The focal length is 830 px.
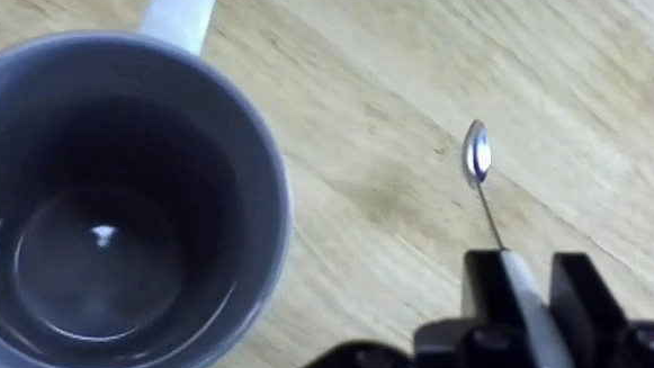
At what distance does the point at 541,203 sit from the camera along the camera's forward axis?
0.366 meters

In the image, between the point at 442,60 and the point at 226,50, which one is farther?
the point at 442,60

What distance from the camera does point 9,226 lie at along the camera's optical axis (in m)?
0.279

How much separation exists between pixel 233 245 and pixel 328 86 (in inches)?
5.06

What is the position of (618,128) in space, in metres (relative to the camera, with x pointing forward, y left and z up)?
(0.385, -0.139, 0.026)

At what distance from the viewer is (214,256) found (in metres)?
0.265

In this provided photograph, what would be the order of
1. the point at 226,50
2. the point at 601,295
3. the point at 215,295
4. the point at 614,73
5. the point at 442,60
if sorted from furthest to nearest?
the point at 614,73
the point at 442,60
the point at 226,50
the point at 215,295
the point at 601,295

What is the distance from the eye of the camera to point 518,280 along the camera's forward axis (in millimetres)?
153

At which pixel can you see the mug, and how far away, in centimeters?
(98, 221), 31.1 centimeters

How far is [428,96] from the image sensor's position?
1.184 feet

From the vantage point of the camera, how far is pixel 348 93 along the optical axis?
0.351 m

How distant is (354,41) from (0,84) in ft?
0.616

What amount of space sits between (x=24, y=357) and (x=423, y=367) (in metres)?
0.109

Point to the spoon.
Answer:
(477, 154)

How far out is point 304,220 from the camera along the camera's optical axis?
1.099 ft

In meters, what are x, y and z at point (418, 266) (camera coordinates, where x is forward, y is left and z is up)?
(0.345, -0.039, -0.035)

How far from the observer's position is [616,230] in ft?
1.228

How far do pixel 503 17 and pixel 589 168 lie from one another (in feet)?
0.263

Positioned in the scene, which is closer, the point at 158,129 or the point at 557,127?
the point at 158,129
